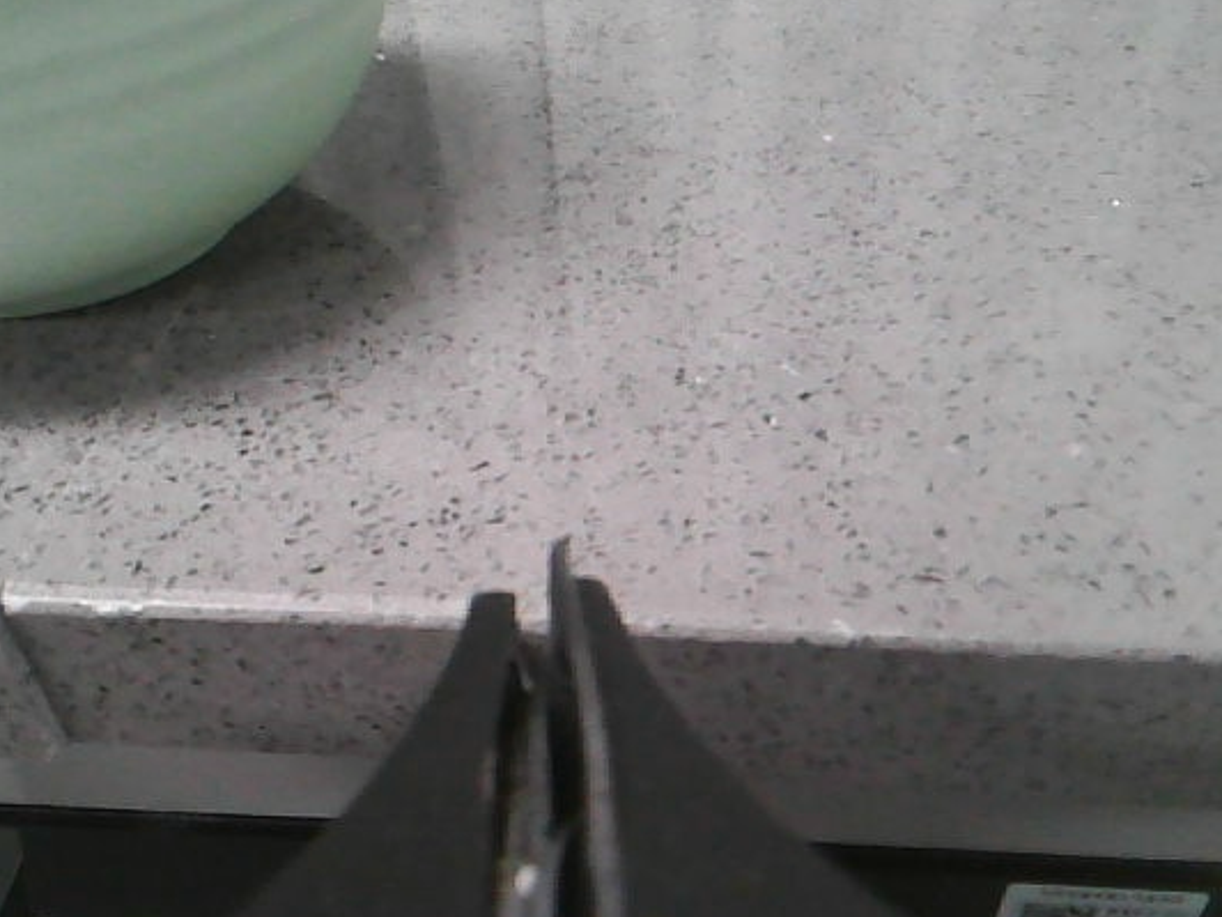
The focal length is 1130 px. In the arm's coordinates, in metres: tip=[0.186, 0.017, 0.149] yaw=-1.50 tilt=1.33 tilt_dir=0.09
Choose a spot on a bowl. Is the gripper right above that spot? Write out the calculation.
Bowl: at (76, 47)
Where the gripper would land: (582, 894)
Error right in the image ~ -0.069 m
Error up in the image ~ 0.098 m
Image right, in the arm's axes = (cos(yaw), sin(yaw)) = (cos(-1.50), sin(-1.50)) = (0.071, -0.997)
Image up, in the arm's axes = (-sin(yaw), cos(yaw)) = (0.997, 0.071)
Move = error right * image right + error up * image up = -0.069 * (0.071, -0.997) + 0.098 * (0.997, 0.071) = (0.093, 0.076) m
New position = tip + move = (0.186, 0.017) + (0.093, 0.076) = (0.279, 0.093) m
Length of the move = sqrt(0.093**2 + 0.076**2) = 0.120 m
Lined up (within 0.02 m)? 0.120 >= 0.02, so no
